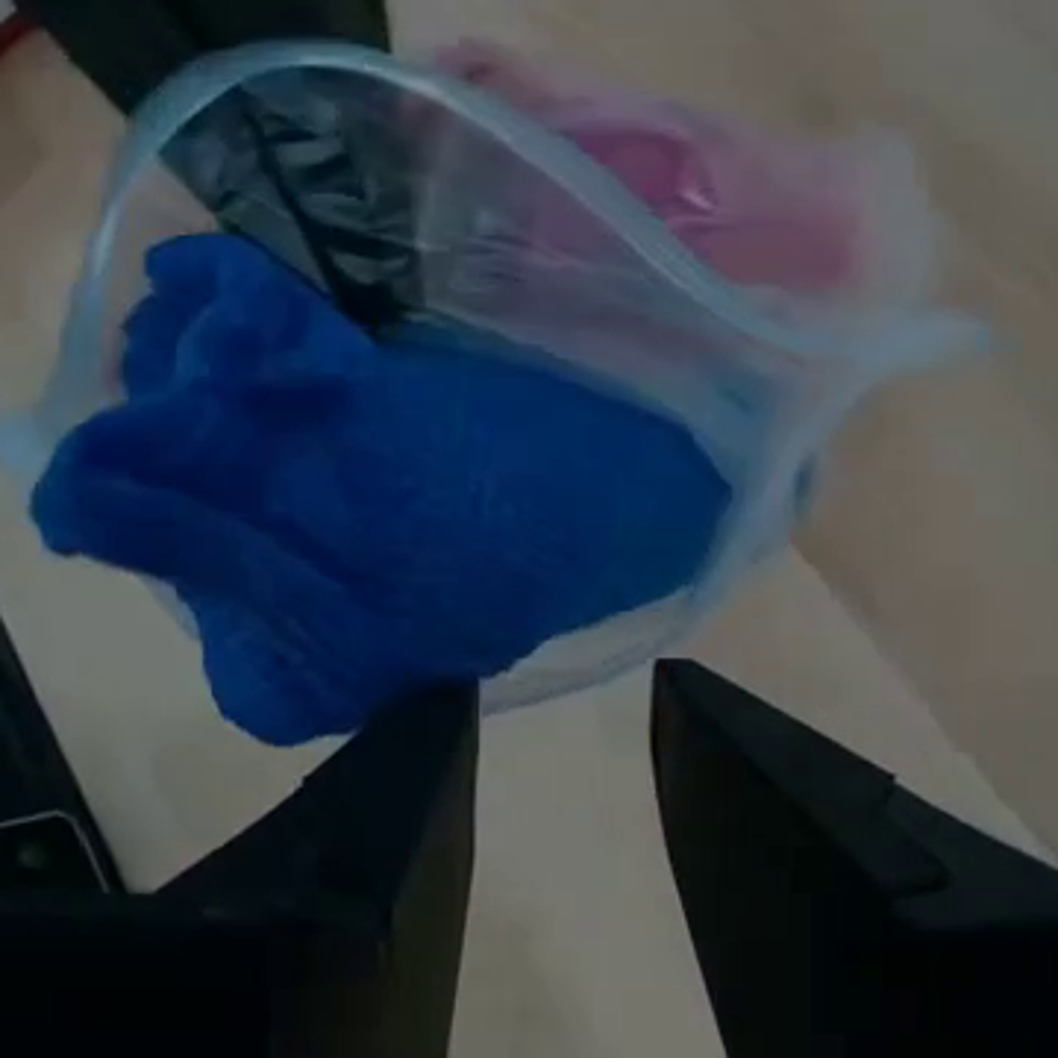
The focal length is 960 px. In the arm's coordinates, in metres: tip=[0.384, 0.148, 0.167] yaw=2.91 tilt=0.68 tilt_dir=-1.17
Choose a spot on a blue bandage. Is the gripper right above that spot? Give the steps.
Blue bandage: at (371, 515)
Spot straight below the gripper: (770, 699)
Error right in the image ~ -0.016 m
Error up in the image ~ 0.019 m
Image right, in the arm's axes = (cos(yaw), sin(yaw)) = (cos(2.91), sin(2.91)) = (-0.973, 0.230)
Image up, in the arm's axes = (-sin(yaw), cos(yaw)) = (-0.230, -0.973)
Move = error right * image right + error up * image up = -0.016 * (-0.973, 0.230) + 0.019 * (-0.230, -0.973) = (0.011, -0.022) m
New position = tip + move = (0.384, 0.148) + (0.011, -0.022) = (0.395, 0.126) m
Length of the move = sqrt(0.011**2 + (-0.022)**2) = 0.025 m
Lined up (within 0.02 m)? 0.025 >= 0.02, so no
